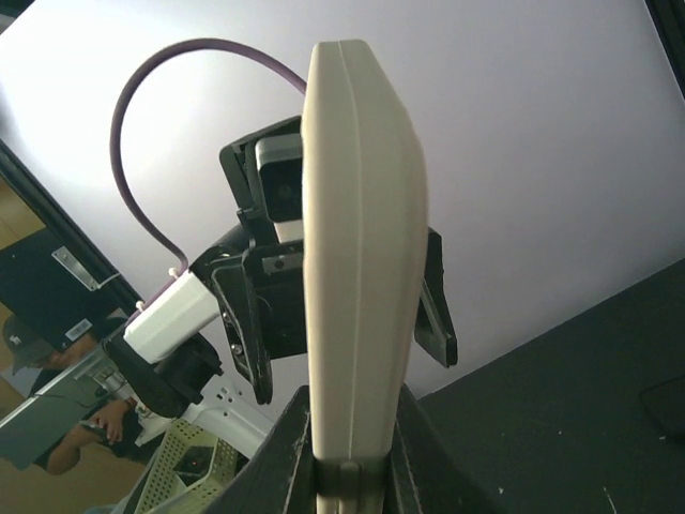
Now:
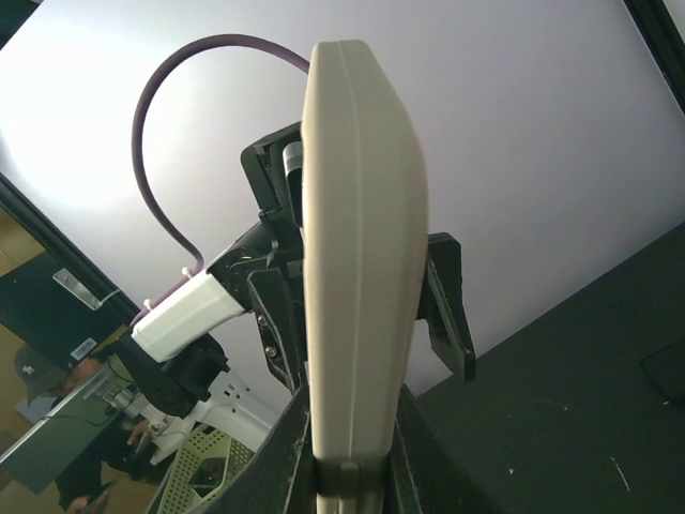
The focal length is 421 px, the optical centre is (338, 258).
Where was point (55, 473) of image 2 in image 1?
[40, 450]
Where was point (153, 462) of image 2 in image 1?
[138, 443]
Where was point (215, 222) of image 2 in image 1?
[221, 213]
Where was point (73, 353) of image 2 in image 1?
[67, 334]
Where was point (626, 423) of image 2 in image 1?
[621, 454]
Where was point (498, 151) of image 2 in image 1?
[513, 166]
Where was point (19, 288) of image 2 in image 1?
[17, 263]
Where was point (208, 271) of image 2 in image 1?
moved
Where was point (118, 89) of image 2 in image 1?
[132, 70]
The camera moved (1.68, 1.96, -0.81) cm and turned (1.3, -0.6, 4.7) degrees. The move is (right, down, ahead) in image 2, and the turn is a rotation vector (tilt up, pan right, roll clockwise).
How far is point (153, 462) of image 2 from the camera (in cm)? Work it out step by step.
Same point in image 1: (138, 443)
Lens distortion: small
Without the rotation = (138, 443) rotated by (-1.3, 0.6, -4.7) degrees = (158, 469)
Disparity in y = 469 - 462 = 7 px, too small to triangulate
Depth ~ 142.3 cm
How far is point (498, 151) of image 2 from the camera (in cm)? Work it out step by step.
Same point in image 1: (513, 166)
Lens distortion: small
Without the rotation = (513, 166) rotated by (-1.3, 0.6, -4.7) degrees = (510, 161)
Disparity in x = 510 - 498 = 12 px
Pixels from centre = 510 - 338 = 172 px
Depth = (focal length * move right - pixels from centre * move ahead) / disparity = (421 * 1.68 - 172 * (-0.81)) / 12 = (707.28 - (-139.32)) / 12 = 846.6 / 12 = 70.5 cm
